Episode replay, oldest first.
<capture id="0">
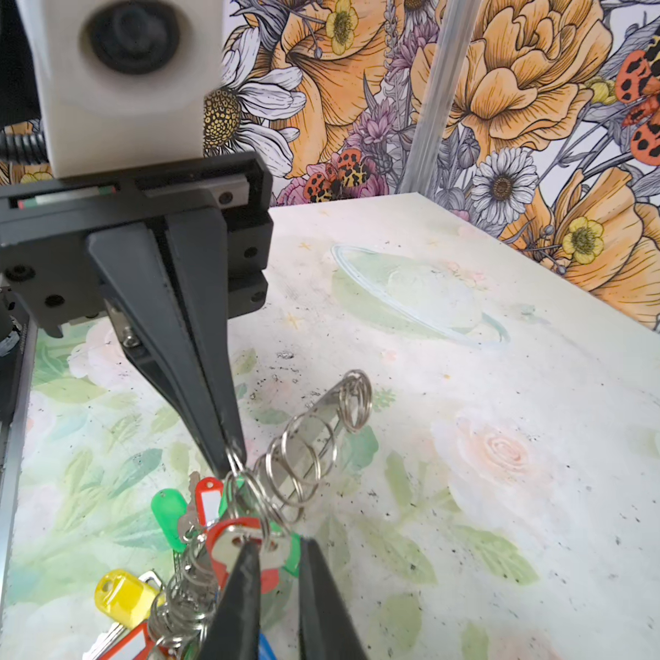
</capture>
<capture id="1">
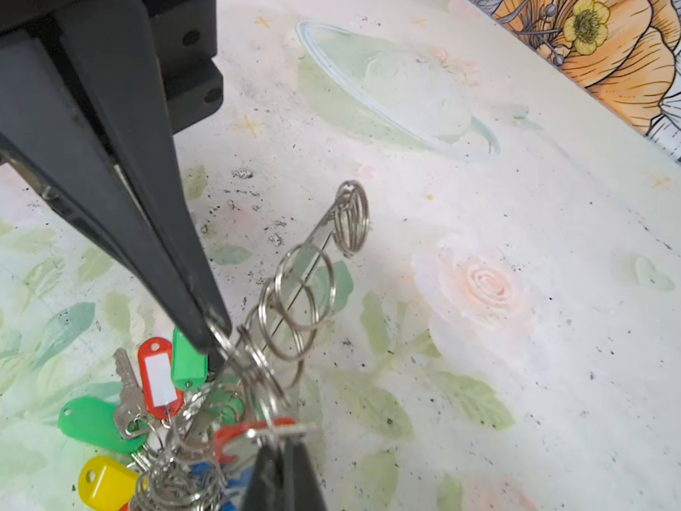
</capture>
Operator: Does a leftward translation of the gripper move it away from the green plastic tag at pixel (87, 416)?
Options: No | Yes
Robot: No
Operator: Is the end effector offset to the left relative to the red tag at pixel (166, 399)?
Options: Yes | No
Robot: No
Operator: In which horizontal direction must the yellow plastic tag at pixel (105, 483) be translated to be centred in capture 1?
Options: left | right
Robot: right
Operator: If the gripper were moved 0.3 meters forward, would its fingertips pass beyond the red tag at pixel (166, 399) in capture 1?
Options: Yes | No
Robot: Yes
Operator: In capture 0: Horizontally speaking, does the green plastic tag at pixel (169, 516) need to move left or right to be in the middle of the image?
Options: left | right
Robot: right
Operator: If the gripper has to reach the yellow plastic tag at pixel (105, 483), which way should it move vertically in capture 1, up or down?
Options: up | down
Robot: down
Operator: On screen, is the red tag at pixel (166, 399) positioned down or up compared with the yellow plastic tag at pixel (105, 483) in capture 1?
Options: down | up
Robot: up
